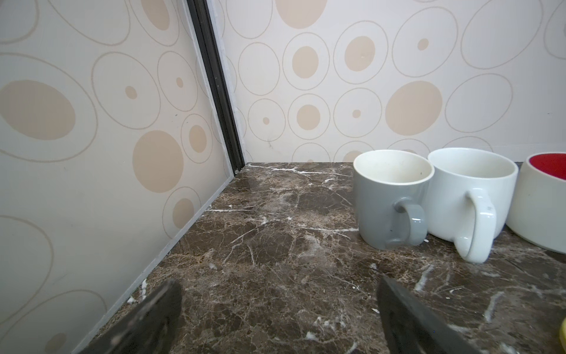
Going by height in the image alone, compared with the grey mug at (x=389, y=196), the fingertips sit lower.
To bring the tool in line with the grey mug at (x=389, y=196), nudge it right.
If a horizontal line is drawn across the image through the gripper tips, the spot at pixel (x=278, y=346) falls below it.
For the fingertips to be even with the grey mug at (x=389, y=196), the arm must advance 0.108 m.
